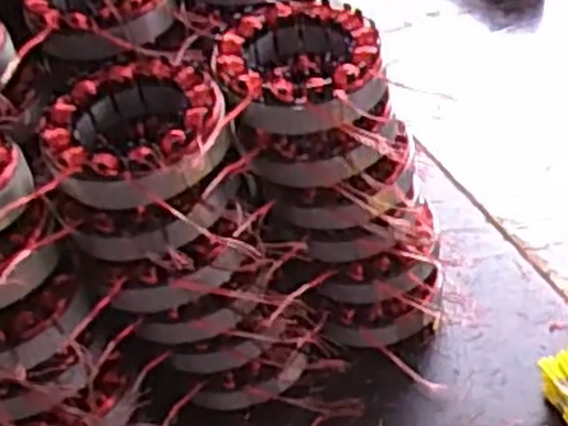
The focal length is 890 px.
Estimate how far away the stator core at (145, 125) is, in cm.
43.6
